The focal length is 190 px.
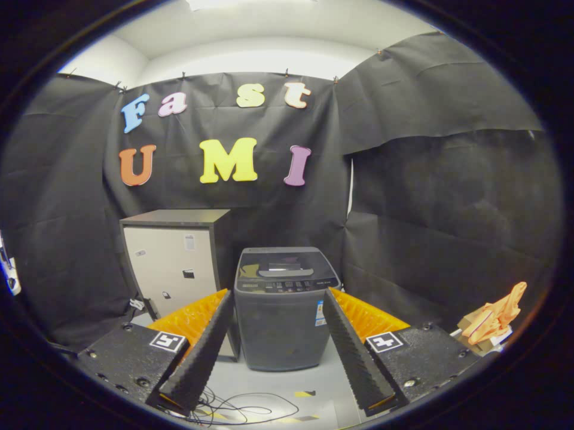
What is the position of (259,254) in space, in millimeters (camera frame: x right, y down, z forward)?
(-120, 201, 830)

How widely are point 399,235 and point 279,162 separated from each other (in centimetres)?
76.4

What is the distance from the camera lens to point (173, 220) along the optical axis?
0.535 meters

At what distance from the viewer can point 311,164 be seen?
1080 millimetres

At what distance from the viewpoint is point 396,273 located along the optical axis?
0.751 meters

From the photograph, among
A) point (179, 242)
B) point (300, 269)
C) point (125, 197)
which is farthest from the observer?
point (125, 197)

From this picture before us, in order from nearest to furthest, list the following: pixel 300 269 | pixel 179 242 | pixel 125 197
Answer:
pixel 179 242
pixel 300 269
pixel 125 197

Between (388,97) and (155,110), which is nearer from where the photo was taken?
(388,97)

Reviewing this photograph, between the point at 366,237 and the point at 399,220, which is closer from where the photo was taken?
the point at 399,220

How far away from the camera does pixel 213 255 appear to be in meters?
0.532

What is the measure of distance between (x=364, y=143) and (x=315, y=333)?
1.028 meters

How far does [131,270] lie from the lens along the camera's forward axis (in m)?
0.513

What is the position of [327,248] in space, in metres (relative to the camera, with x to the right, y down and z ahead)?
(0.250, 0.231, 1.143)

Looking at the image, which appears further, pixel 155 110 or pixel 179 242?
pixel 155 110

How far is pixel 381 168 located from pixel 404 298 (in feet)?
2.360

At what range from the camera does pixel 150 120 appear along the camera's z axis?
2.855ft

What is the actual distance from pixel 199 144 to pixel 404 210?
44.49 inches

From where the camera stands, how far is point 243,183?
103.7 centimetres

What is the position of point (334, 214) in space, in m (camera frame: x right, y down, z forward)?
(0.280, -0.003, 1.114)

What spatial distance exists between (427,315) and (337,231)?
2.506 ft

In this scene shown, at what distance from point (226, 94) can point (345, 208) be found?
43.65 inches

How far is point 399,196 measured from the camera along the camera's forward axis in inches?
29.27

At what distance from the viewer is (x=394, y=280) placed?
2.473 feet
